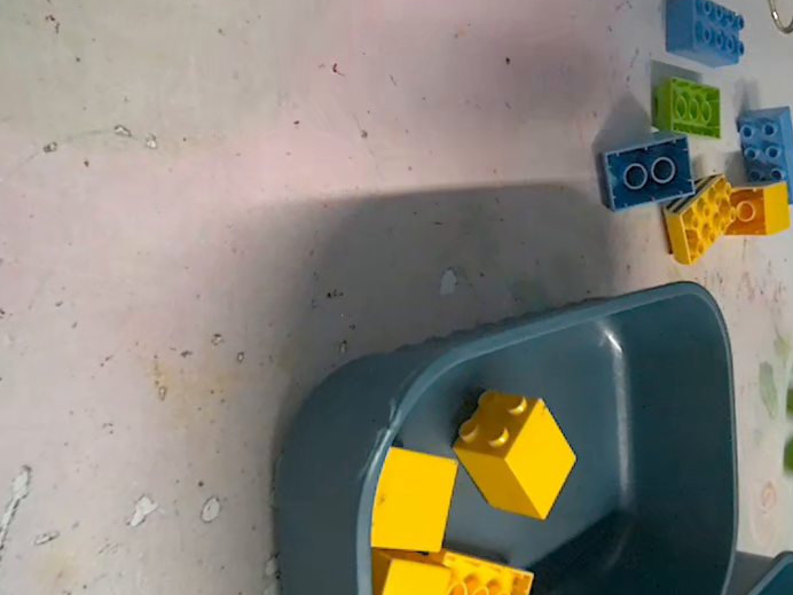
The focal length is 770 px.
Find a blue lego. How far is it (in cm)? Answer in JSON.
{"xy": [704, 30], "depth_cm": 48.1}
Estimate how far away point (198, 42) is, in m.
0.256
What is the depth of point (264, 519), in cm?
27.5
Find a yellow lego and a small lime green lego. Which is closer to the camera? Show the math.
Yellow lego: pixel (512, 446), depth ≈ 32.3 cm
Small lime green lego: pixel (688, 107), depth ≈ 48.5 cm
Depths: 32.3 < 48.5
Answer: yellow lego
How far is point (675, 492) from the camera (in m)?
0.418
